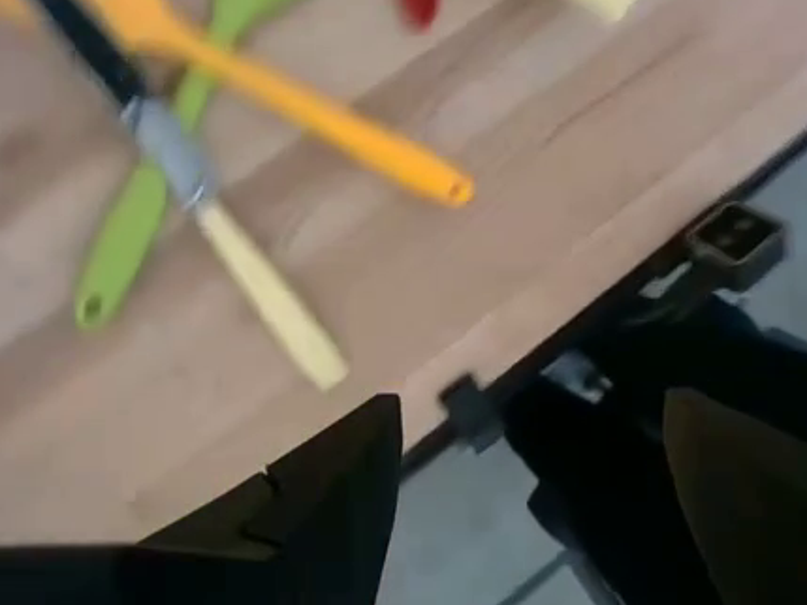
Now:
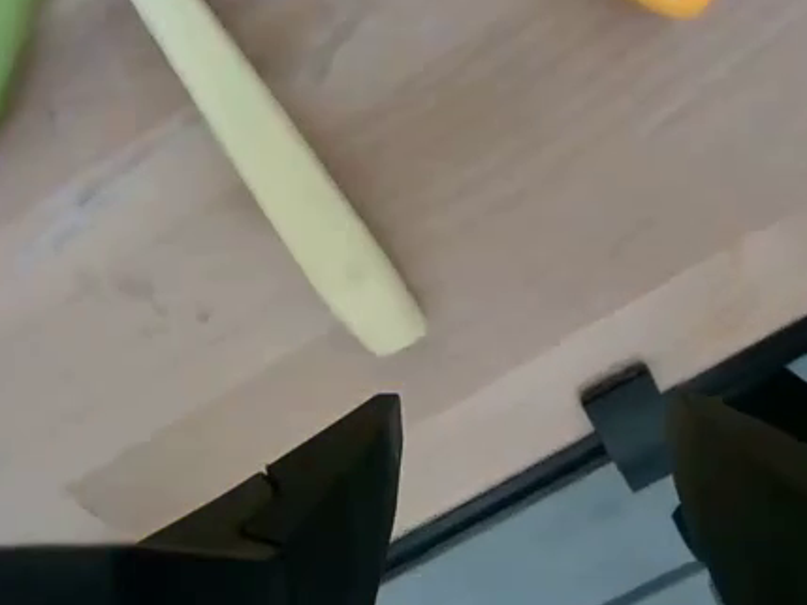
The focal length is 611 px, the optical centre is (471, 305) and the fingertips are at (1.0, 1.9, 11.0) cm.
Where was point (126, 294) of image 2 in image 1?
[176, 375]
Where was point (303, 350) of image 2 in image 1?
[277, 396]
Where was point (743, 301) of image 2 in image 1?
[518, 330]
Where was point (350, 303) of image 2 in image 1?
[309, 361]
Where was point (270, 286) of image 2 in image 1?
[258, 361]
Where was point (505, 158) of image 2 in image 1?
[383, 271]
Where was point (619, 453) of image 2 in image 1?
[465, 429]
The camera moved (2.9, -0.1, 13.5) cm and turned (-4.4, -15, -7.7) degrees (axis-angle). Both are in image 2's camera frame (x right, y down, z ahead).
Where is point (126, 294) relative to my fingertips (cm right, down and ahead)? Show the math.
Same point in image 1: (176, 375)
Lens distortion: small
Corrected for the turn = (176, 375) rotated by (4.4, 15, 7.7) degrees = (352, 297)
Shift in x = 352 - 126 = 226 px
Pixels from centre = 352 - 471 = -119 px
Depth = (focal length * move right - pixels from centre * move ahead) / shift = (611 * 2.9 - (-119) * 13.5) / 226 = (1771.9 - (-1606.5)) / 226 = 3378.4 / 226 = 14.9 cm
Right of the camera = (x - centre x) * depth / focal length = (126 - 471) * 14.9 / 611 = -8.4 cm
Down from the camera = (y - centre y) * depth / focal length = (294 - 305) * 14.9 / 611 = -0.3 cm
Offset = (right, down, depth) - fingertips = (-8.4, -0.3, 14.9) - (1.0, 1.9, 11.0) = (-9.4, -2.2, 3.9) cm
If I closed now, would that point be between the fingertips? no
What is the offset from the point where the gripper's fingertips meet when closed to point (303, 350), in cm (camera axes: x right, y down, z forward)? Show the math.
Same point in image 1: (277, 396)
Lens distortion: small
Corrected for the turn = (277, 396) rotated by (4.4, 15, 7.7) degrees = (437, 330)
Shift in x = 437 - 303 = 134 px
Pixels from centre = 437 - 471 = -34 px
Depth = (focal length * move right - pixels from centre * move ahead) / shift = (611 * 2.9 - (-34) * 13.5) / 134 = (1771.9 - (-459)) / 134 = 2230.9 / 134 = 16.6 cm
Right of the camera = (x - centre x) * depth / focal length = (303 - 471) * 16.6 / 611 = -4.6 cm
Down from the camera = (y - centre y) * depth / focal length = (350 - 305) * 16.6 / 611 = 1.2 cm
Offset = (right, down, depth) - fingertips = (-4.6, 1.2, 16.6) - (1.0, 1.9, 11.0) = (-5.6, -0.7, 5.6) cm
If I closed now, would that point be between the fingertips? no
